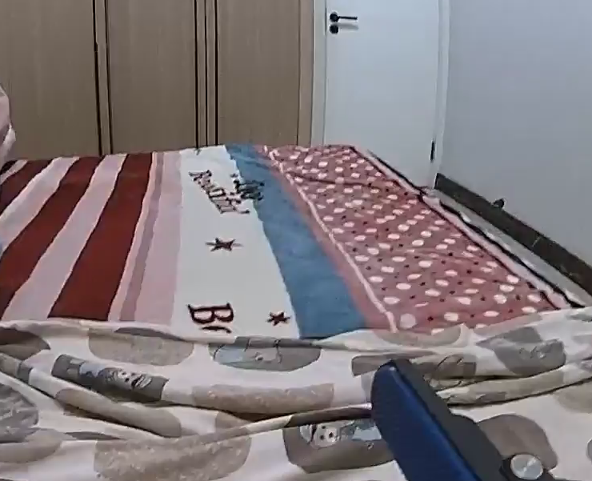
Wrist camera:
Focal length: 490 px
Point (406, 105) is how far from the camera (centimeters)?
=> 288 cm
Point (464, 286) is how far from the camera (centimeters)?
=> 65 cm
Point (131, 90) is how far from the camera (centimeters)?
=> 191 cm
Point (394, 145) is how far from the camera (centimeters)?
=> 296 cm
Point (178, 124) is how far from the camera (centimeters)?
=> 202 cm
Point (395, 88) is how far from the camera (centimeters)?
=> 282 cm
